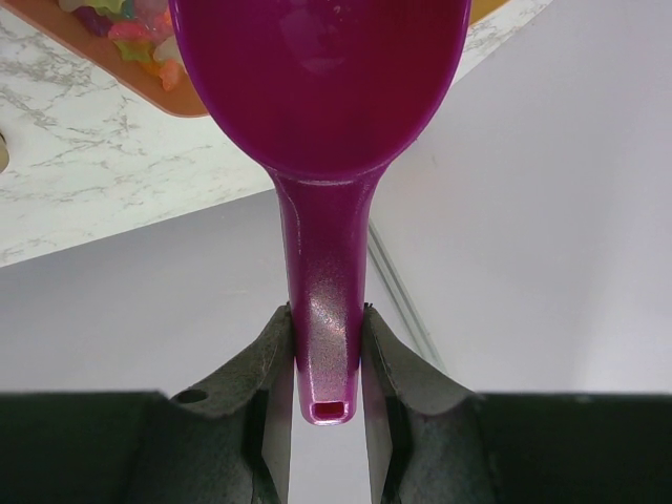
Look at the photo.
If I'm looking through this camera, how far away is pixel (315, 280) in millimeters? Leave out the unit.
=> 107
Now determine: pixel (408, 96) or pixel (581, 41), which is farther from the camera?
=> pixel (581, 41)
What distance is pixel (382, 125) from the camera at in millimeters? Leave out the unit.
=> 82
